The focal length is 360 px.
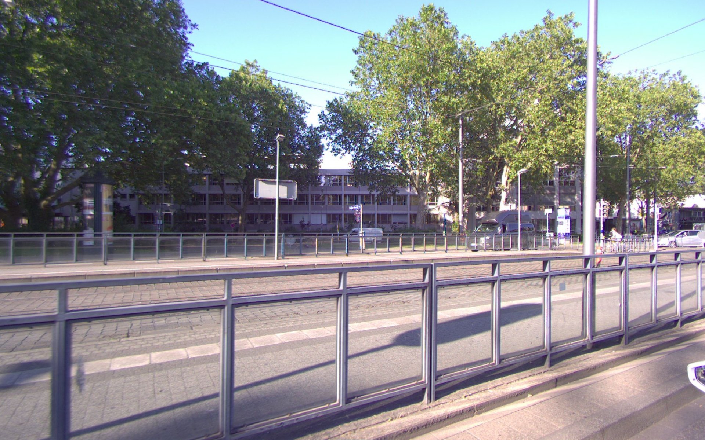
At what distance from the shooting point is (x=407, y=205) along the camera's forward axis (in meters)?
60.9

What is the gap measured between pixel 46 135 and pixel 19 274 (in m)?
15.2

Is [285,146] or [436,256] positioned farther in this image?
[285,146]

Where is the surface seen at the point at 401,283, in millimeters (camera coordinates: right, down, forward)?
(1222, 1529, 9484)

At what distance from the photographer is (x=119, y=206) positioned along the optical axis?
57391 mm

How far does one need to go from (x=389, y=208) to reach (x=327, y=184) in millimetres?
11004

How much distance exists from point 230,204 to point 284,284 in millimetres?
42493

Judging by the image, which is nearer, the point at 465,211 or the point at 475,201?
the point at 475,201

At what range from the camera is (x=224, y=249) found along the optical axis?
12.9 m

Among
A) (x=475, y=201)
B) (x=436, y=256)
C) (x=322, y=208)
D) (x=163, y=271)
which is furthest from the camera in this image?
(x=322, y=208)

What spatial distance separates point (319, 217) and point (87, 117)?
40976 millimetres

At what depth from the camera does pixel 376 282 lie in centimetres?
949

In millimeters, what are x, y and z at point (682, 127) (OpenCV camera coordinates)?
(37304, -10456, 41250)

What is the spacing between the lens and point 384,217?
200ft

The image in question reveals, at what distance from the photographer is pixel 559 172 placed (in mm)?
55172

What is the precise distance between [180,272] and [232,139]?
54.8 feet

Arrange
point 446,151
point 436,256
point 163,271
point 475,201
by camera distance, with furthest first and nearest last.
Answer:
point 475,201
point 446,151
point 436,256
point 163,271

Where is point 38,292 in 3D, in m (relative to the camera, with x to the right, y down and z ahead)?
(-6.88, 1.46, 7.85)

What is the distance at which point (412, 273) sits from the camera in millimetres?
11542

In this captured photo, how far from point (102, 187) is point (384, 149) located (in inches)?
854

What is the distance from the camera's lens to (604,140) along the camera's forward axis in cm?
5054

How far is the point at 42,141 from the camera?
18.4 m

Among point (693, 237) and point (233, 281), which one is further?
point (693, 237)
